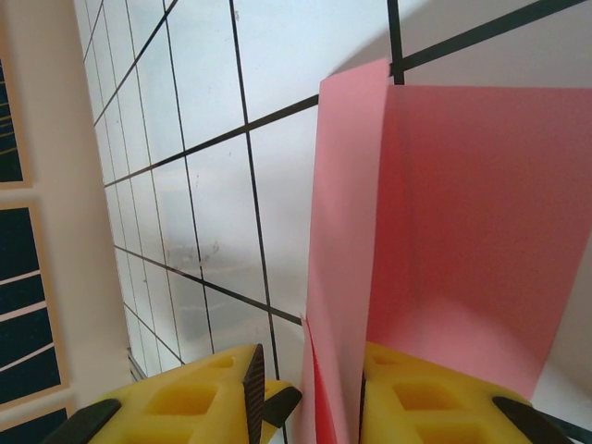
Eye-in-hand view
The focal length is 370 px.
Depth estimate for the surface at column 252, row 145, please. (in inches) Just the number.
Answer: 7.6
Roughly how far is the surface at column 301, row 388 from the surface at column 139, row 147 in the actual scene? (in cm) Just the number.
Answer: 30.7
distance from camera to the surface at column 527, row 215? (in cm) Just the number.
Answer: 8.7
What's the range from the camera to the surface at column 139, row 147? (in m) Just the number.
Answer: 0.383
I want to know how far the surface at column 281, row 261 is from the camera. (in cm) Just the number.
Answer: 18.7
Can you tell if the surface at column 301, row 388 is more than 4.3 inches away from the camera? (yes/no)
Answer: yes
